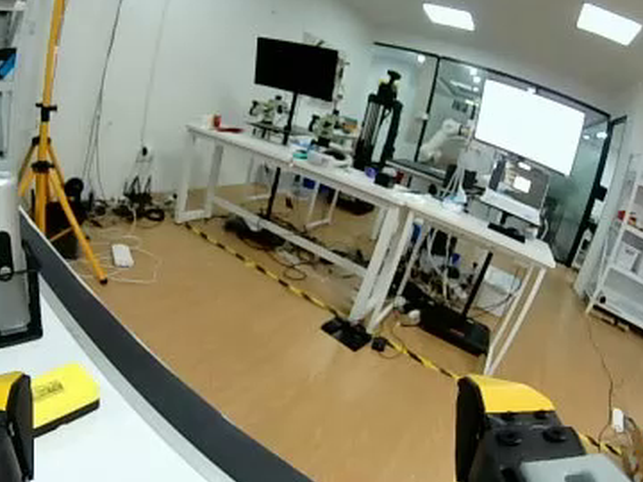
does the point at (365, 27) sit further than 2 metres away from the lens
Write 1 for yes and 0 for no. 1
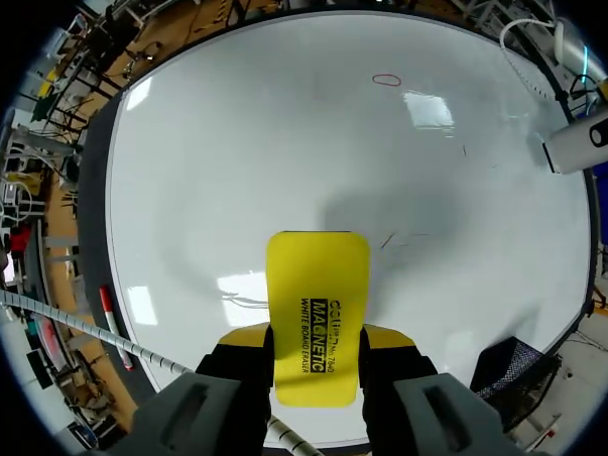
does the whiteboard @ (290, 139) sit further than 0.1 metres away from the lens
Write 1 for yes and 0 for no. 1
